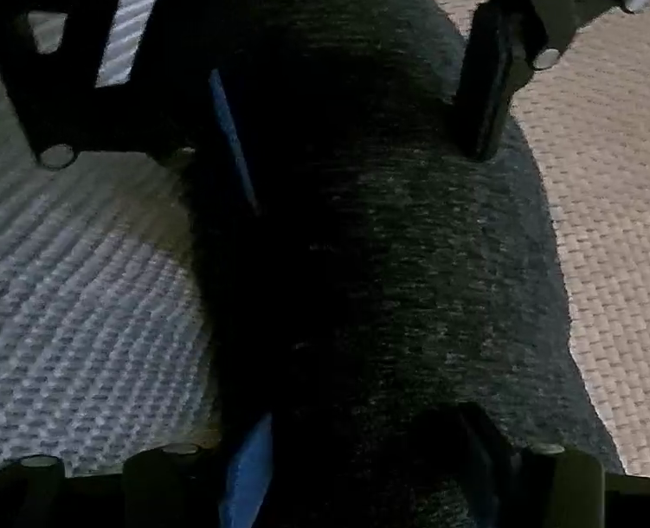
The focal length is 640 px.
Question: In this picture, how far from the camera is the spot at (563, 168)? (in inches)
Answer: Maybe 24.8 inches.

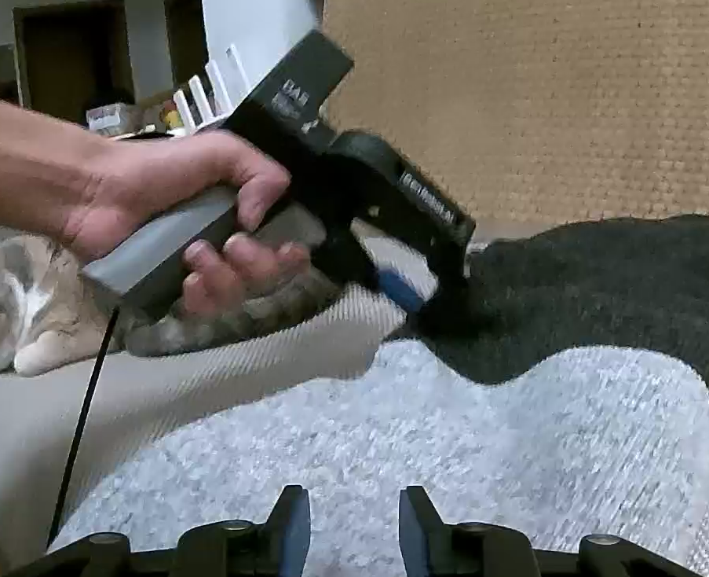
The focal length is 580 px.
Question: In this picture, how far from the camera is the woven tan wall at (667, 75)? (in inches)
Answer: Maybe 21.9 inches.

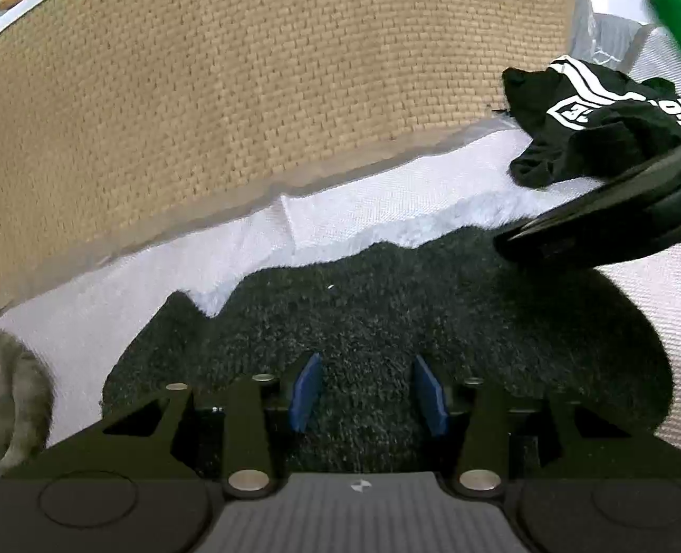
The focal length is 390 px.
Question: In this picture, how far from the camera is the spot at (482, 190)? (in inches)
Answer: Maybe 15.5 inches.

